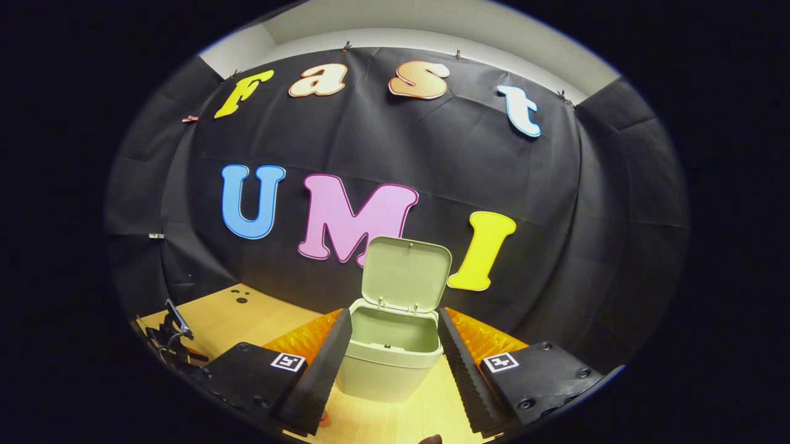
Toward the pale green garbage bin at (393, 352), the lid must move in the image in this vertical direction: down.
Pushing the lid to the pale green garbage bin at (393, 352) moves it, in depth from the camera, closer
